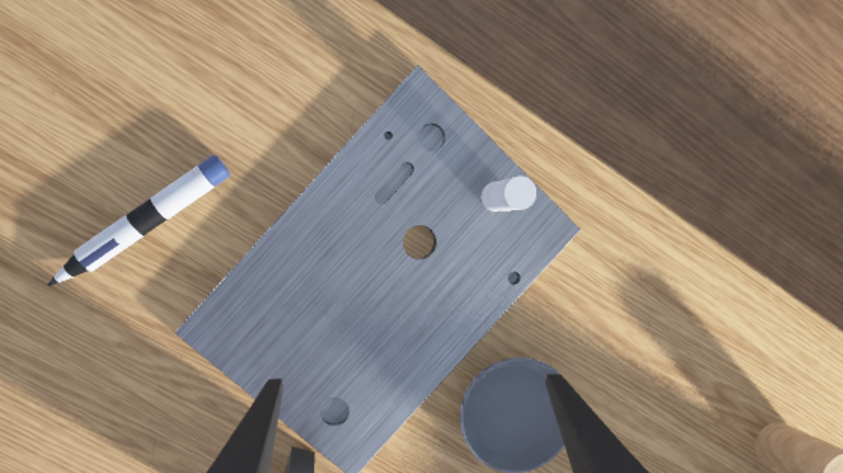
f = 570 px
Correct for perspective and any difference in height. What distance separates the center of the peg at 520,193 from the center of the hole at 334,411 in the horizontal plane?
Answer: ~15.9 cm
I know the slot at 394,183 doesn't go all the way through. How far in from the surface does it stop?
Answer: ~0.7 cm
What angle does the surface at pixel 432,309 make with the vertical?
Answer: ~90 deg
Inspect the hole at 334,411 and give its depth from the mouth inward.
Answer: ~0.4 cm
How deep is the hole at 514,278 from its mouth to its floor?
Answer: ~0.6 cm
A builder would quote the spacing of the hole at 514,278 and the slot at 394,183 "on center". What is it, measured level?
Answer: ~9.1 cm
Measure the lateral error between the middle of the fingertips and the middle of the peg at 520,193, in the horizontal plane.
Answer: ~9.7 cm
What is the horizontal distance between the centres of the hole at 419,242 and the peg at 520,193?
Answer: ~5.2 cm
